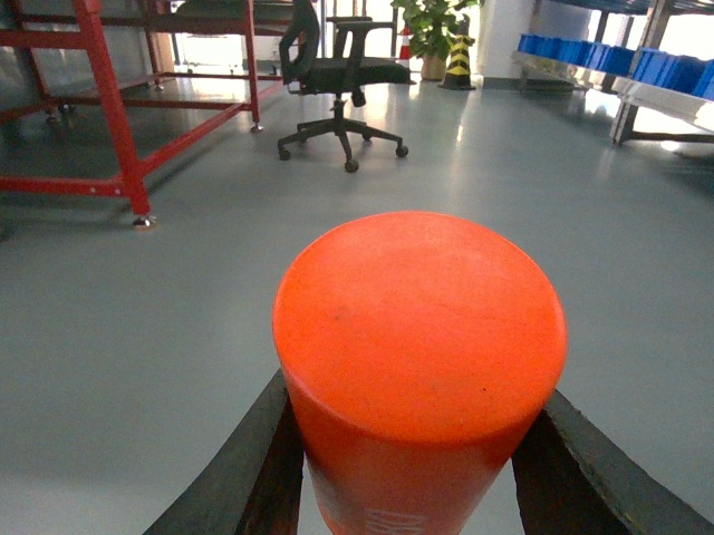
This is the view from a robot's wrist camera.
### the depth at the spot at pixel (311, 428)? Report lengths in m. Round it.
0.07 m, roughly.

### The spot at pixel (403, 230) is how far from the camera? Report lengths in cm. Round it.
The camera is 8 cm from the spot at pixel (403, 230).

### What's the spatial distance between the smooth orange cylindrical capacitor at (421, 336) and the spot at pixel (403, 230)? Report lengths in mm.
~21 mm

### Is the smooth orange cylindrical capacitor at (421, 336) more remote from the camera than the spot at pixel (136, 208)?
no

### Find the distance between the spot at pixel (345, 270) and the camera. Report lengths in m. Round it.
It's about 0.07 m away.

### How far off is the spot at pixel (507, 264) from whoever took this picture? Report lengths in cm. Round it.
Depth: 7 cm.

